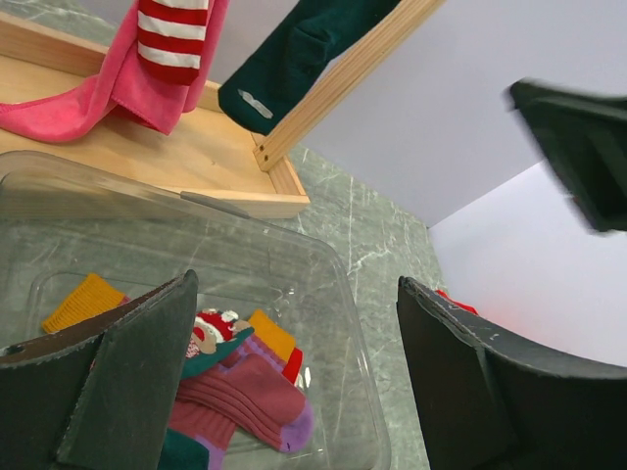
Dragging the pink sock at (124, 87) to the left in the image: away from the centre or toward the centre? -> Away from the centre.
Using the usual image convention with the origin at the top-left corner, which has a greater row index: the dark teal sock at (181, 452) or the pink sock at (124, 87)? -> The dark teal sock.
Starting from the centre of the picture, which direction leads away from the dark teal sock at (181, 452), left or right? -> Right.
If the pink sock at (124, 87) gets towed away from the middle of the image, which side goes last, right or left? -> Right.
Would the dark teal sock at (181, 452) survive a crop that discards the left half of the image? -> No.
